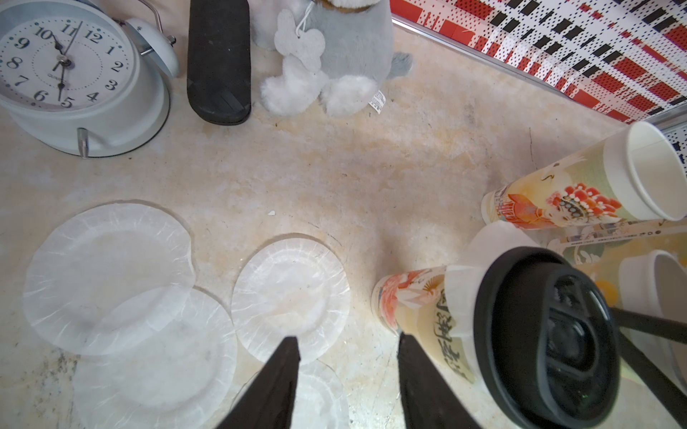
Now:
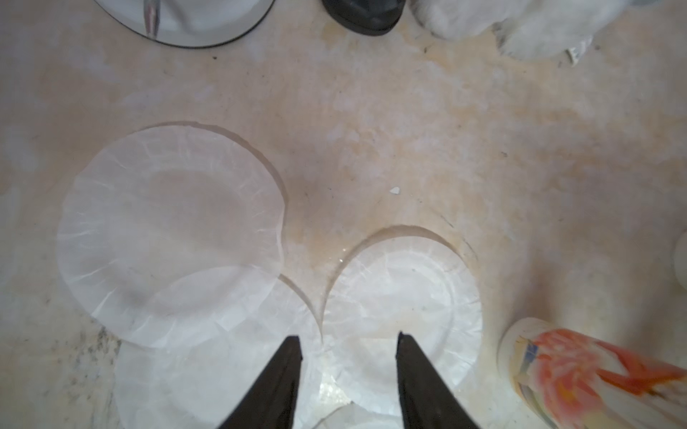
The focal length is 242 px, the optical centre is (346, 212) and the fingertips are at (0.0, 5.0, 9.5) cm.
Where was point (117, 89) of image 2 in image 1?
[61, 191]
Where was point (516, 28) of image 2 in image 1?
[327, 102]
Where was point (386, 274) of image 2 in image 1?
[274, 269]
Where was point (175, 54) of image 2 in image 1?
[101, 162]
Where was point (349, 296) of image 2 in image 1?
[250, 289]
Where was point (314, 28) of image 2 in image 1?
[197, 127]
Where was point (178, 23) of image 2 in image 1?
[101, 145]
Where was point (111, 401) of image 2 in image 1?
[72, 408]
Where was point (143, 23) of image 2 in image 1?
[77, 150]
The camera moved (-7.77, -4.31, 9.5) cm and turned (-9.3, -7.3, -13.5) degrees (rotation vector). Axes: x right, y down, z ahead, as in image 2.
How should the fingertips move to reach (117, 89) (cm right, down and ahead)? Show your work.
Match in image 1: (61, 191)
Lens distortion: small
Without the rotation = (61, 191) rotated by (9.3, 7.3, 13.5) degrees = (130, 98)
Disparity in x = 130 - 117 = 13 px
Pixels from centre = 130 - 346 = -216 px
Depth = (focal length × move right - pixels from centre × move ahead) / disparity = (242 × (-7.77) - (-216) × 9.5) / 13 = (-1880.34 - (-2052)) / 13 = 171.66 / 13 = 13.2 cm
Right of the camera ≈ -12.6 cm
Down from the camera ≈ -6.3 cm
From the fingertips = (right, down, depth) - fingertips = (-12.6, -6.3, 13.2) - (0.0, 5.0, 9.5) = (-12.6, -11.3, 3.7) cm
Between the fingers? no
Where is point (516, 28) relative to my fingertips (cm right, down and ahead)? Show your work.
Match in image 1: (327, 102)
Lens distortion: small
Without the rotation = (327, 102) rotated by (9.3, 7.3, 13.5) degrees = (391, 52)
Disparity in x = 391 - 516 = -125 px
Pixels from centre = 391 - 346 = 45 px
Depth = (focal length × move right - pixels from centre × move ahead) / disparity = (242 × (-7.77) - 45 × 9.5) / (-125) = (-1880.34 - 427.5) / (-125) = -2307.84 / (-125) = 18.5 cm
Right of the camera ≈ 13.0 cm
Down from the camera ≈ -13.2 cm
From the fingertips = (right, down, depth) - fingertips = (13.0, -13.2, 18.5) - (0.0, 5.0, 9.5) = (13.0, -18.2, 9.0) cm
Between the fingers? no
